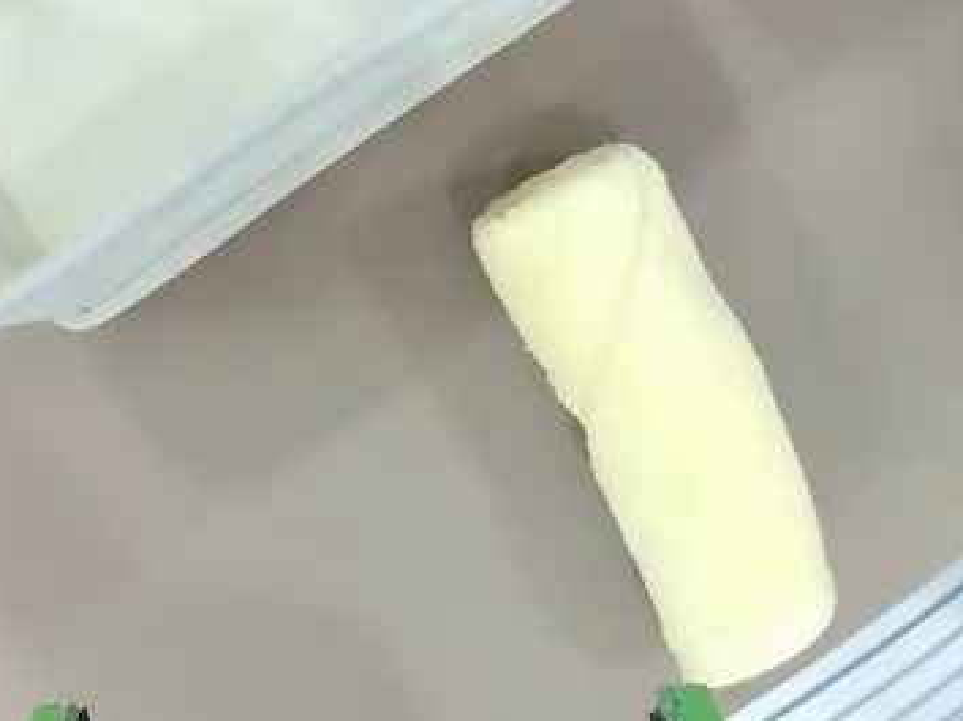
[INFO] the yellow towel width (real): 7.3 centimetres
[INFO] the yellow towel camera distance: 33.6 centimetres
